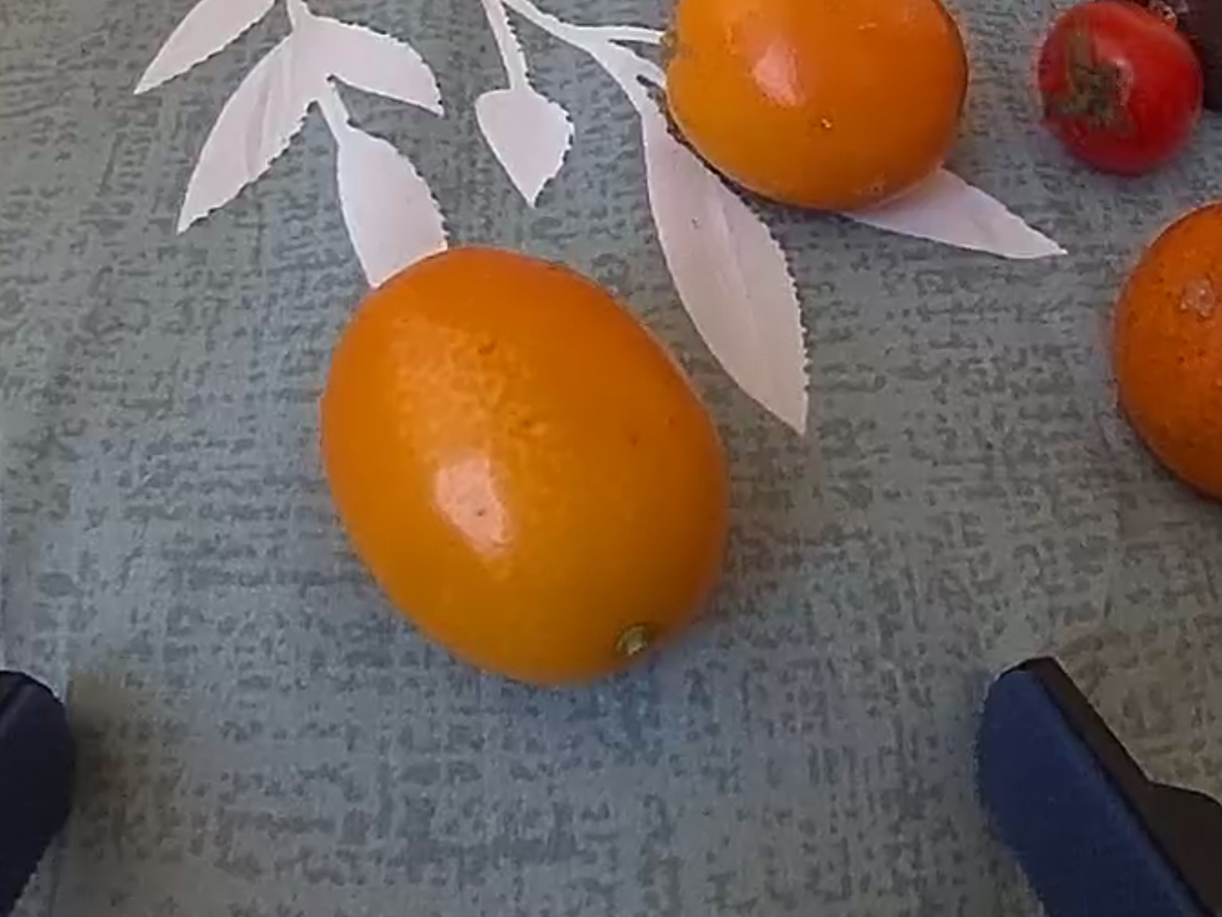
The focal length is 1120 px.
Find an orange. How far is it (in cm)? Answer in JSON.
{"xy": [519, 452], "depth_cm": 9.6}
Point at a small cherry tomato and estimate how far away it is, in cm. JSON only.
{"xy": [1115, 66], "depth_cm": 14.2}
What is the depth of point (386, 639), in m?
0.117
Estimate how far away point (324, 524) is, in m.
0.125
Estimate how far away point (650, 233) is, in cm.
15.1
